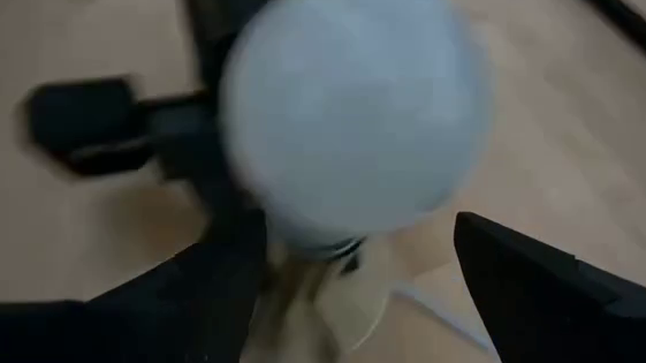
> Estimate the sideways and vertical offset of the white lightbulb from the gripper's line of sight. (in mm) Count left and up as positive.
[4, 41]
